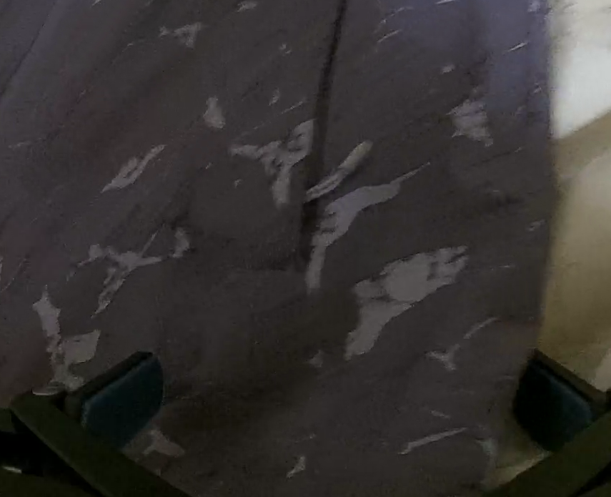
[request] Depth ordering question: the point at [580, 394] in front of the point at [347, 79] relative to the camera? (Y/N)
[reply] Y
[request] Between the point at [336, 163] and the point at [347, 79], how far is it? No need to be exact. Say it as you would aloud.
[reply] three centimetres
[request] From where this photo was taken, how far away is the point at [5, 209]? No need to be exact. Say it as you would aloud.
[reply] twenty centimetres
[request] What's the camera depth reading for the point at [336, 163]? No need to be exact. Say it as you would aloud.
[reply] seventeen centimetres
